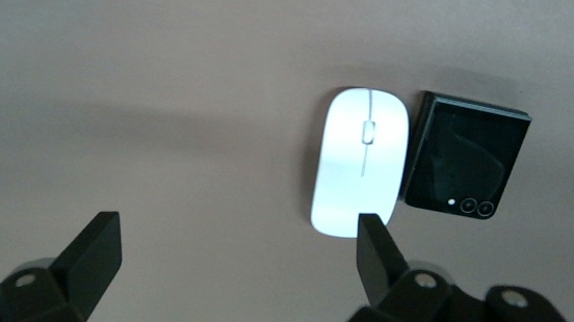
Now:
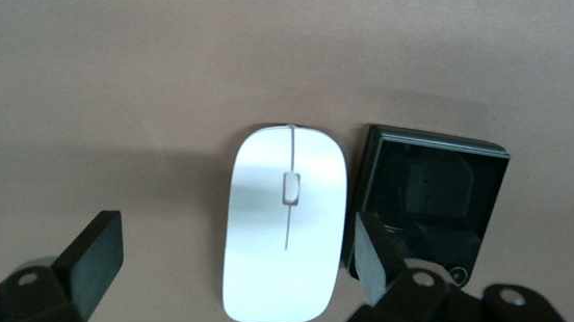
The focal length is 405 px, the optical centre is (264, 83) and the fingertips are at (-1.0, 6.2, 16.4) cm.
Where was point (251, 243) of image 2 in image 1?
[337, 170]
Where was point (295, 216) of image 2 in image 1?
[370, 152]
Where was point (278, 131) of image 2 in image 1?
[359, 92]
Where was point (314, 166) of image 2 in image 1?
[385, 117]
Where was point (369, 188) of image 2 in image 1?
[424, 135]
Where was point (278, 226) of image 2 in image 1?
[357, 159]
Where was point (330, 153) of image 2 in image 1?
[397, 109]
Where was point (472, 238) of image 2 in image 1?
[499, 178]
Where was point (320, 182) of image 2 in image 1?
[389, 128]
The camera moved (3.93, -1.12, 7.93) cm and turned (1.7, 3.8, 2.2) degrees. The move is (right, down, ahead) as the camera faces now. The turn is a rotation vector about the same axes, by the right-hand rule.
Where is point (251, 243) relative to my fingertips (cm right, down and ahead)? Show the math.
In image 1: (337, 170)
Lens distortion: small
With the camera's turn undone = (337, 170) rotated by (-1.7, -3.8, -2.2) degrees = (313, 179)
Parallax in y = 179 - 243 = -64 px
Pixels from centre = 179 - 83 = 96 px
Depth = (focal length × move down - pixels from centre × move ahead) / parallax = (405 × (-1.12) - 96 × 7.93) / (-64) = (-453.6 - 761.28) / (-64) = -1214.88 / (-64) = 19.0 cm
Right of the camera = (x - centre x) × depth / focal length = (251 - 264) × 19.0 / 405 = -0.6 cm
Down from the camera = (y - centre y) × depth / focal length = (243 - 83) × 19.0 / 405 = 7.5 cm
From the fingertips = (right, down, depth) - fingertips = (-0.6, 7.5, 19.0) - (-1.0, 6.2, 16.4) = (0.4, 1.3, 2.6) cm
Between the fingers? no
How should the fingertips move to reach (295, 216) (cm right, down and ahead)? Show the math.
In image 1: (370, 152)
Lens distortion: small
With the camera's turn undone = (370, 152) rotated by (-1.7, -3.8, -2.2) degrees = (345, 160)
Parallax in y = 160 - 216 = -56 px
Pixels from centre = 160 - 83 = 77 px
Depth = (focal length × move down - pixels from centre × move ahead) / parallax = (405 × (-1.12) - 77 × 7.93) / (-56) = (-453.6 - 610.61) / (-56) = -1064.21 / (-56) = 19.0 cm
Right of the camera = (x - centre x) × depth / focal length = (295 - 264) × 19.0 / 405 = 1.5 cm
Down from the camera = (y - centre y) × depth / focal length = (216 - 83) × 19.0 / 405 = 6.2 cm
From the fingertips = (right, down, depth) - fingertips = (1.5, 6.2, 19.0) - (-1.0, 6.2, 16.4) = (2.5, 0.0, 2.6) cm
Between the fingers? no
